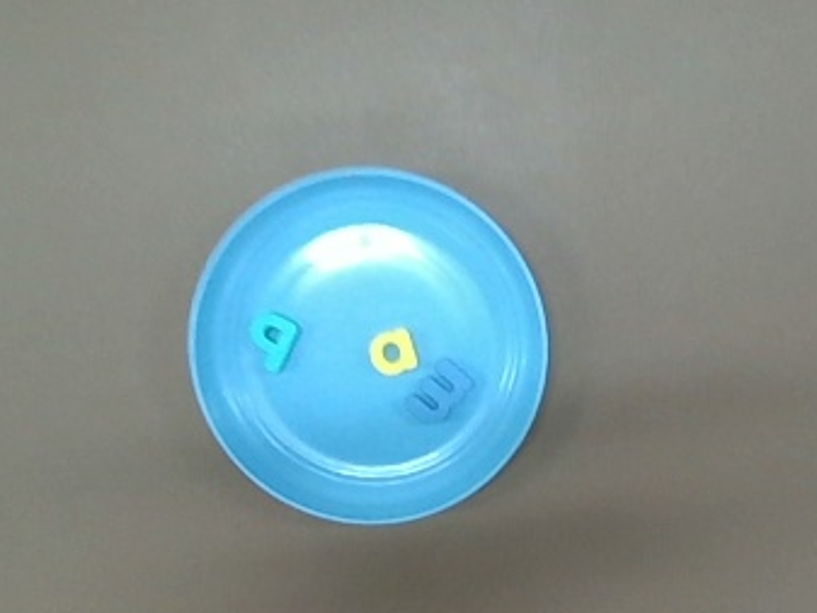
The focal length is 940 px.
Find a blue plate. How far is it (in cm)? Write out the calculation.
Position in the image: (367, 311)
Edges: (190, 345), (546, 345)
Span in the image = 546 - 190 = 356 px
True span: about 19.6 cm
Distance = focal length * true span / span in the image = 940 * 19.6 / 356 = 51.8 cm
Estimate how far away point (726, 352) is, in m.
0.54
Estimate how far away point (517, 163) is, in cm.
52.4
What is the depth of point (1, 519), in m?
0.56
